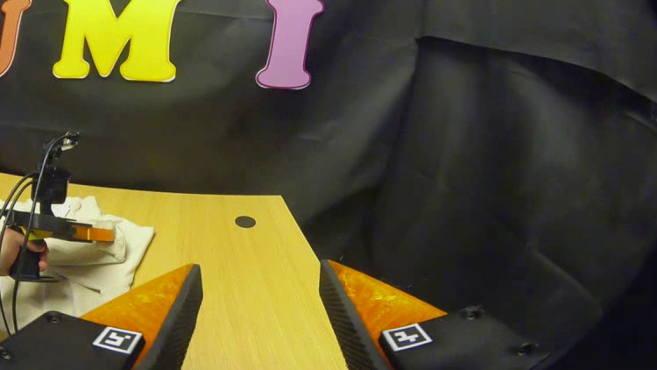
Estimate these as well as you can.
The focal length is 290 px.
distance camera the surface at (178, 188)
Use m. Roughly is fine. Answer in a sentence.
In this image, the depth of the surface at (178, 188) is roughly 0.74 m.
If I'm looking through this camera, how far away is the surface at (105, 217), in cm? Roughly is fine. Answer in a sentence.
Relative to the camera, the surface at (105, 217) sits at a depth of 51 cm.
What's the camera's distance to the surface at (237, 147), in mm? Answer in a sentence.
Seen from the camera, the surface at (237, 147) lies at a depth of 766 mm.
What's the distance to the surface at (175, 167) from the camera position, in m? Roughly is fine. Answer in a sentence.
The surface at (175, 167) appears at a camera distance of 0.71 m.
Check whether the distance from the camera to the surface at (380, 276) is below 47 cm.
no
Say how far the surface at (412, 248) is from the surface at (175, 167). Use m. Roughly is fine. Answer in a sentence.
Taking depth into account, the surface at (412, 248) and the surface at (175, 167) are 0.76 m apart.
